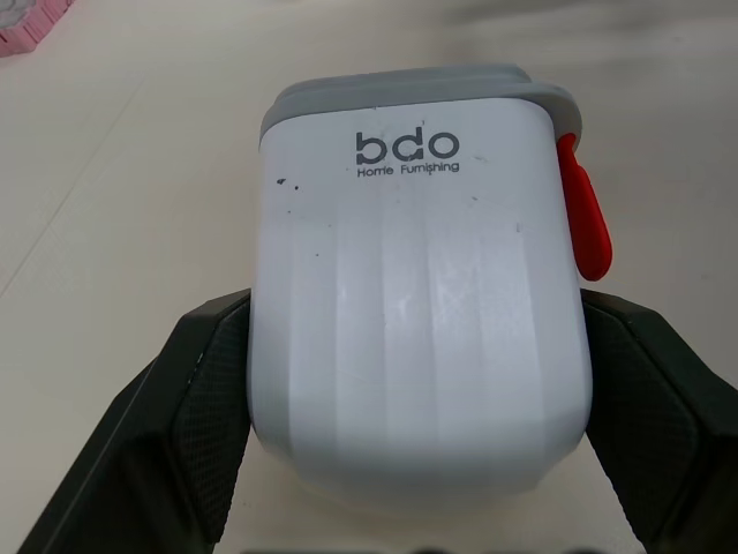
Question: What distance separates the soap case at [420, 300] from the camera? Round it. Answer in a sentence.
Answer: The distance between the lens and the soap case at [420, 300] is 7 cm.

Question: What's the front-to-back distance from the point at [512, 448] to the point at [361, 142], relative to the camera? Round it. Answer in a sentence.
Answer: With the point at [512, 448] set to zero depth, the point at [361, 142] sits at 2 cm.

Question: the camera and the point at [509, 372] more than 10 cm apart? Answer yes or no.
Answer: No

